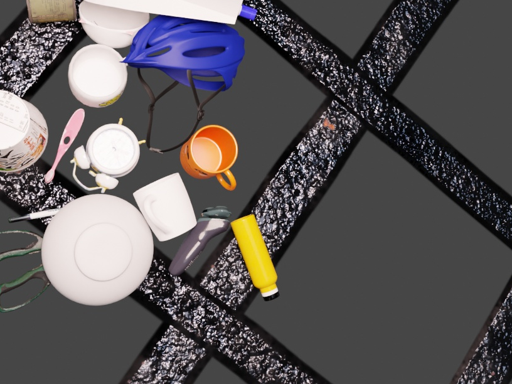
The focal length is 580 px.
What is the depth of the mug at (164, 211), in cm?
91.8
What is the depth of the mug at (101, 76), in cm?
94.3
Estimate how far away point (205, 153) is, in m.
0.91
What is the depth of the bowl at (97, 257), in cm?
89.8
